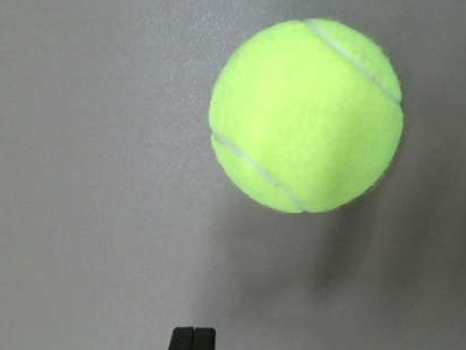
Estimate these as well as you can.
Measure the width of the tennis ball near (306, 112) from the image.
about 5.9 centimetres
How far does the tennis ball near (306, 112) lie from the point of view of this shot?
about 12.3 centimetres
